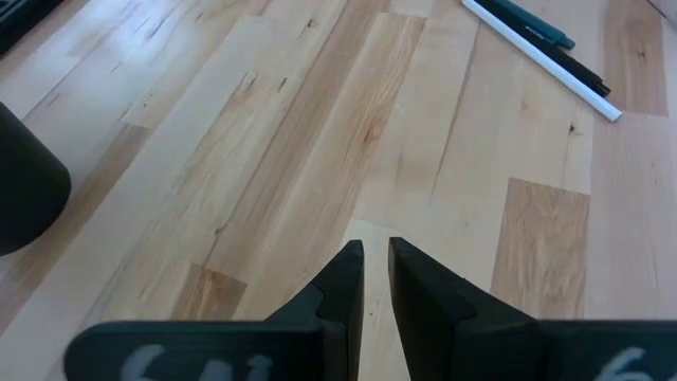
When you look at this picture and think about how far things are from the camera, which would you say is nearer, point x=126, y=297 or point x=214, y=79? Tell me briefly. Looks like point x=126, y=297.
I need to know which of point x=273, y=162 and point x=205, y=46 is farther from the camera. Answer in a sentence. The farther one is point x=205, y=46.
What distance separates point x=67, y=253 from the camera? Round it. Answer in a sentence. Its depth is about 23 cm.
